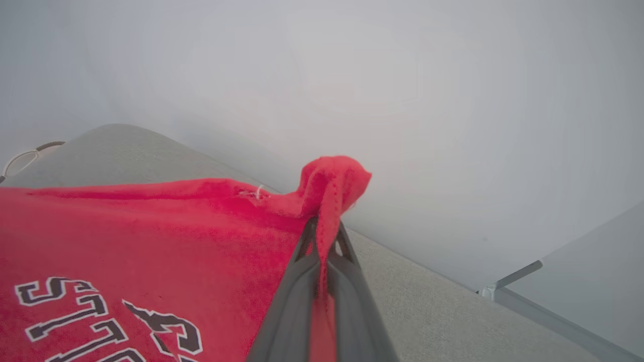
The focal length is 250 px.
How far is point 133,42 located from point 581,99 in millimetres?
725

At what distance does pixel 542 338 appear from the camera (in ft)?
1.17

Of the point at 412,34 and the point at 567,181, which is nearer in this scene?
the point at 412,34

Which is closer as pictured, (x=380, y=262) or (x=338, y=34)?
(x=338, y=34)

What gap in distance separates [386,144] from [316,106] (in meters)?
0.14

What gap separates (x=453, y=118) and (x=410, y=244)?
32.9 cm

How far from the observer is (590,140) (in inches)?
12.11

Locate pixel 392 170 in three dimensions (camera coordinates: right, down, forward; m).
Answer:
(0.131, -0.018, 0.464)

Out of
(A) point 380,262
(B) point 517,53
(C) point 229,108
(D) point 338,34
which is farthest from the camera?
(C) point 229,108

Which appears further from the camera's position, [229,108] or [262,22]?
[229,108]

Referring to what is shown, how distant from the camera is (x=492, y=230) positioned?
471mm

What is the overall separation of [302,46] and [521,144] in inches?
13.48

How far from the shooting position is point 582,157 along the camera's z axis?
325mm

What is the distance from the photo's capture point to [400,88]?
35.8cm

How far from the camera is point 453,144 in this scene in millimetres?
386

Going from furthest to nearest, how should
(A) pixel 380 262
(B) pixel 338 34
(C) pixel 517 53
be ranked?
(A) pixel 380 262 → (B) pixel 338 34 → (C) pixel 517 53

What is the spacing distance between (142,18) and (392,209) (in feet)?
1.96

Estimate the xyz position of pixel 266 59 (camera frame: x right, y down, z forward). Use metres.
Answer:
(-0.088, -0.197, 0.403)

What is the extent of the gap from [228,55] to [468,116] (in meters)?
0.39

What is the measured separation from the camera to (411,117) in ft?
1.25

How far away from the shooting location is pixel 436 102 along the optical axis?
35.2 cm

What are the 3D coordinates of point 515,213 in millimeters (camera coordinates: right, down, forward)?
(336, 57, 427)

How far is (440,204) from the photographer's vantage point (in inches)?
18.77
